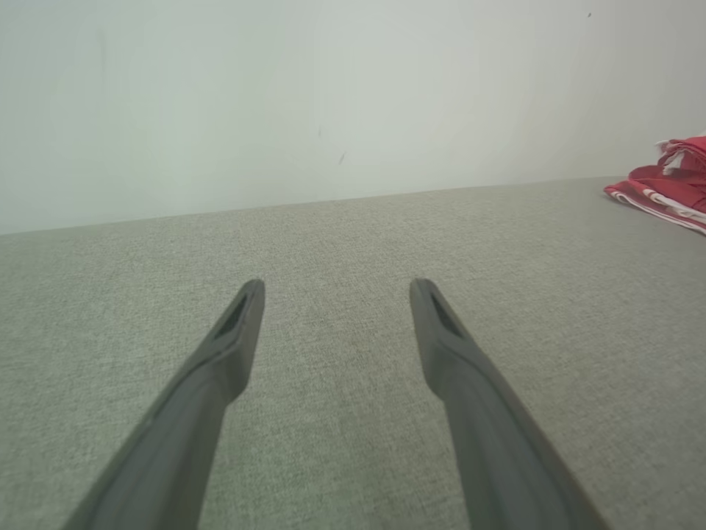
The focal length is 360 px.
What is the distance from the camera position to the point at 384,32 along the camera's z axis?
463mm

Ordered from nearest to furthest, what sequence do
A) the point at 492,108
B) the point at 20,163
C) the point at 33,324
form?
the point at 33,324, the point at 20,163, the point at 492,108

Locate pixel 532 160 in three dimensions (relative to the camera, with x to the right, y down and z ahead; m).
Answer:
(0.320, -0.186, 0.648)

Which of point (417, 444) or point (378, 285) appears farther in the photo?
point (378, 285)

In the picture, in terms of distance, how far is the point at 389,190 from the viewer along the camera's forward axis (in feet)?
1.897

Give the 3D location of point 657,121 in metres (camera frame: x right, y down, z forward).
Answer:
(0.592, -0.280, 0.699)

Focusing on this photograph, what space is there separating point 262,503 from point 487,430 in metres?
0.092

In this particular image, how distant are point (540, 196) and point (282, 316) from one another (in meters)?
0.340

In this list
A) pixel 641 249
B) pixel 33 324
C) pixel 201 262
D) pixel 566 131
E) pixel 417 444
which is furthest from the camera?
pixel 566 131

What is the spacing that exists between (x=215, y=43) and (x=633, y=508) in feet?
1.694

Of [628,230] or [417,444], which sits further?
[628,230]

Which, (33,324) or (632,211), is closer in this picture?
(33,324)

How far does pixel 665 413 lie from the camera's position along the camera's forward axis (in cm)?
16.4

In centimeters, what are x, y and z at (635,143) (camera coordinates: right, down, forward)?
(55.7, -23.9, 71.1)

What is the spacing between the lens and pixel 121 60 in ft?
1.234

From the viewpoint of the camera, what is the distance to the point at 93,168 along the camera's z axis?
41.2 cm

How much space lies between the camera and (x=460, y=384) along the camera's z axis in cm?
7.5

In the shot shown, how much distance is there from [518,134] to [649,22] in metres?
0.278

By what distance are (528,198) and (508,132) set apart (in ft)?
0.855

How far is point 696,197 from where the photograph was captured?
0.340 meters

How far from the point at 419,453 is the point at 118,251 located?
0.240m

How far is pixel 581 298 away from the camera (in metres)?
0.231

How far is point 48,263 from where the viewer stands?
227mm
